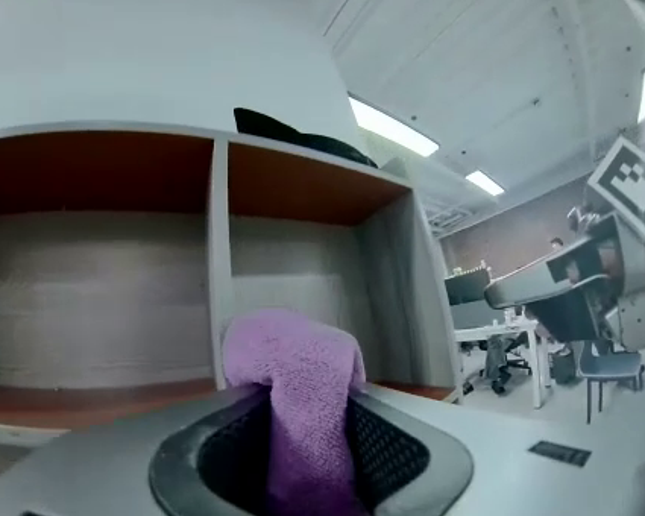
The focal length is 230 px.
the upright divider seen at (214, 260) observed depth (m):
0.14
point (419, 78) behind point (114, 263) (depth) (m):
1.47
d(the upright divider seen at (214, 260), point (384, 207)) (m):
0.28
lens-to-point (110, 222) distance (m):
0.21
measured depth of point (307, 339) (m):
0.10
